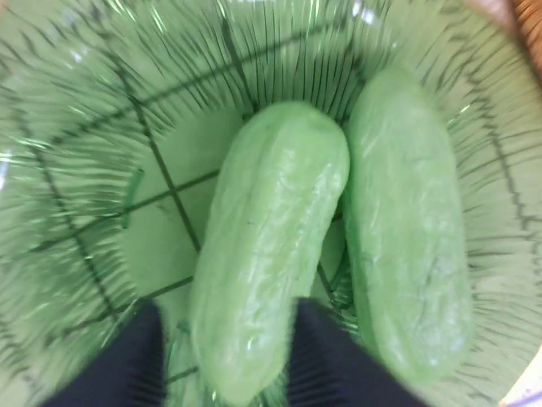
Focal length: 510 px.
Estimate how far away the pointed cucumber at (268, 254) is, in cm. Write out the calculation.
Real size ≈ 4.4 cm
Endpoints: (205, 233), (316, 270)
Size in the image = √((316 - 205)² + (270 - 233)²) = 117 px
Depth = focal length × real size / size in the image = 510 × 4.4 / 117 = 19.2 cm
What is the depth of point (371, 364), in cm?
8.6
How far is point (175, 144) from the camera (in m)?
0.218
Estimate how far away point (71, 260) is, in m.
0.220
